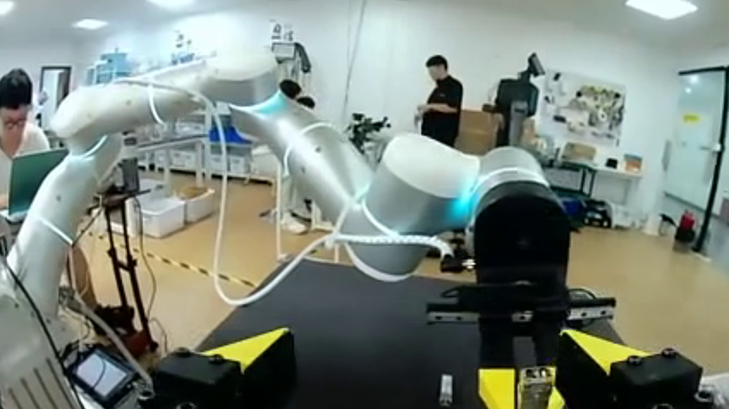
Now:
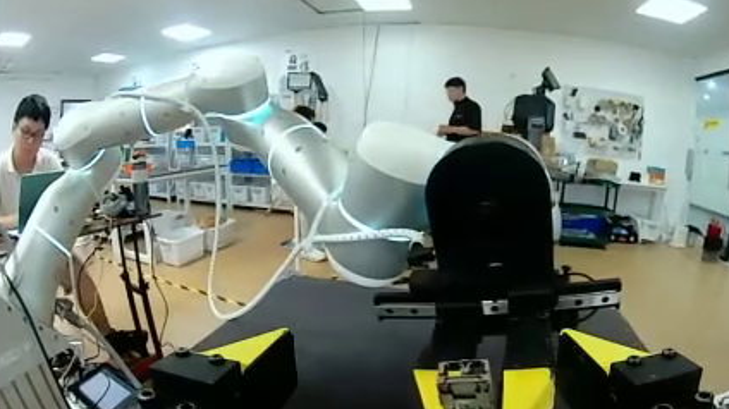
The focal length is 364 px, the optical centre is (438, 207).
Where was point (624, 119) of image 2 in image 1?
[605, 106]
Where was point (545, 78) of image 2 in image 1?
[531, 63]
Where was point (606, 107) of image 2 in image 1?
[587, 93]
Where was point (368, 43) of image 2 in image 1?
[354, 16]
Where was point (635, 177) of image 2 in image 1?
[612, 164]
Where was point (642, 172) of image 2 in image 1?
[619, 159]
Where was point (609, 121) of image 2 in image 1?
[590, 107]
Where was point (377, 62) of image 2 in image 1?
[361, 36]
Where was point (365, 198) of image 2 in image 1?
[390, 205]
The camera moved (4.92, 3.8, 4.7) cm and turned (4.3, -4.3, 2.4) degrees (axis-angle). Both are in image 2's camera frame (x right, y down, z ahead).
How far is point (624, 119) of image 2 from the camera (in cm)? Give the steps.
Same point in image 1: (605, 106)
Lens distortion: too large to triangulate
Estimated depth: about 397.4 cm
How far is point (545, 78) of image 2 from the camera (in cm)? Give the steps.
Same point in image 1: (531, 63)
Lens distortion: too large to triangulate
Estimated depth: about 242.5 cm
